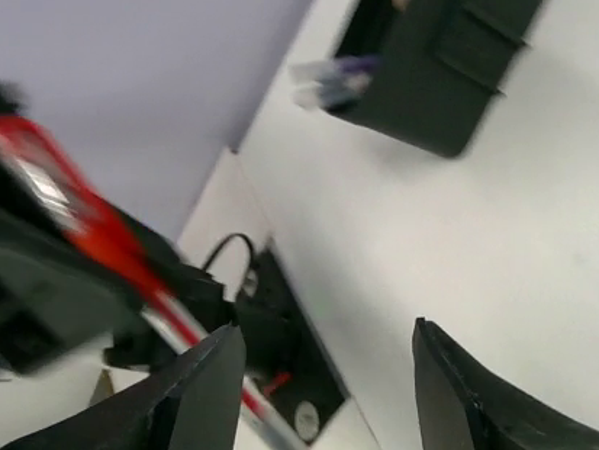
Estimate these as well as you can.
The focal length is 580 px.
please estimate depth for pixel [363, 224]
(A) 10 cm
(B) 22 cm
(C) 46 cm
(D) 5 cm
C
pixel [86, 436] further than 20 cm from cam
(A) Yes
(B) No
B
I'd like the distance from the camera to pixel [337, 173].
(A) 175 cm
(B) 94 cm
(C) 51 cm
C
